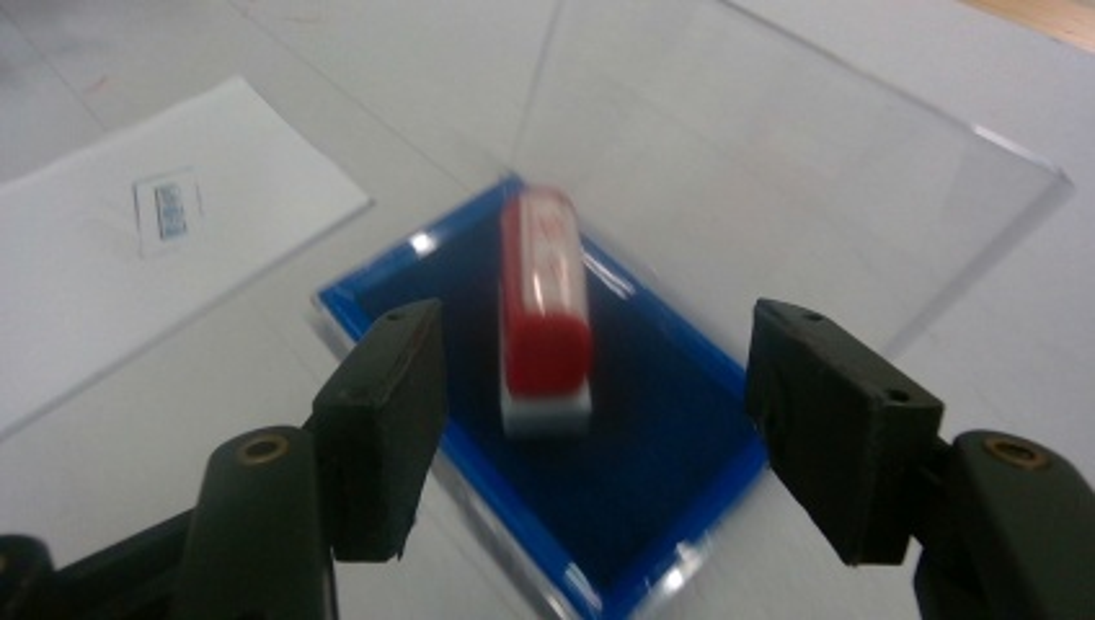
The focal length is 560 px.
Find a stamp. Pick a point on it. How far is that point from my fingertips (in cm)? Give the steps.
Where the fingertips would meet: at (590, 342), depth ≈ 11.2 cm
Stamp: at (548, 308), depth ≈ 11.8 cm
Forward = object depth - fingertip depth = 11.8 - 11.2 = 0.6 cm
Right of the fingertips ≈ -0.8 cm
Down from the fingertips ≈ -0.7 cm
Straight-line distance = sqrt(forward^2 + right^2 + down^2) = sqrt(0.6^2 + (-0.8)^2 + (-0.7)^2) = 1.2 cm
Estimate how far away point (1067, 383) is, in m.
0.186
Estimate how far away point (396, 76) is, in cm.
27.2
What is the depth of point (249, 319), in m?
0.194
